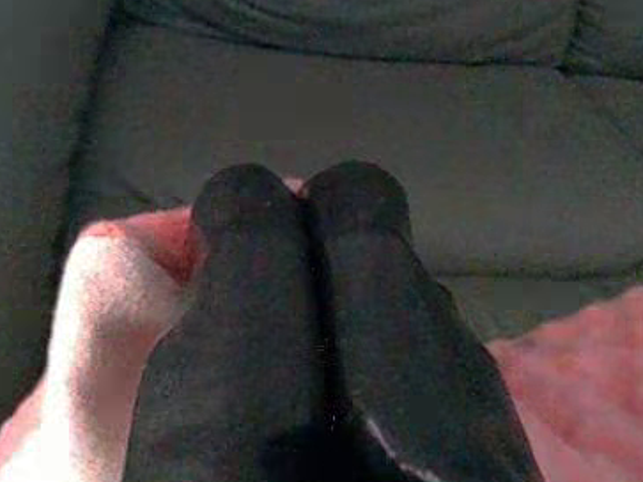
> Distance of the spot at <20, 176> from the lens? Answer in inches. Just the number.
15.9
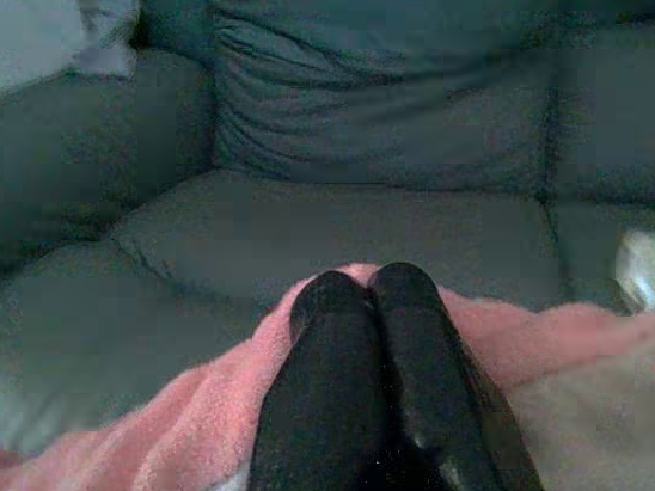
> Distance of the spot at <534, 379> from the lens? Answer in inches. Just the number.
3.3
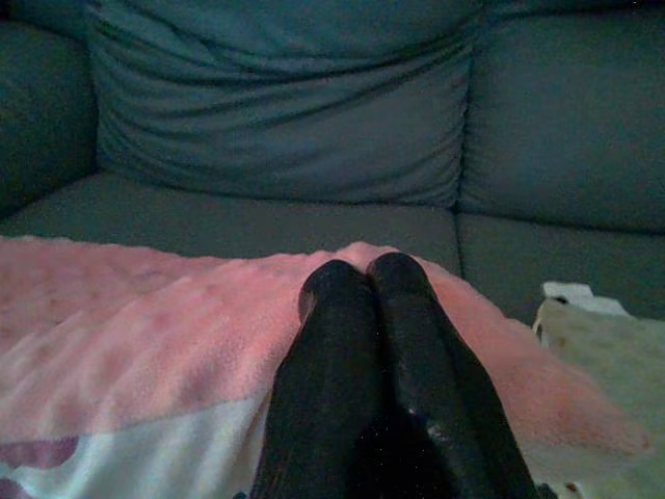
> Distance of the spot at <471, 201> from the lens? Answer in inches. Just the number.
20.2
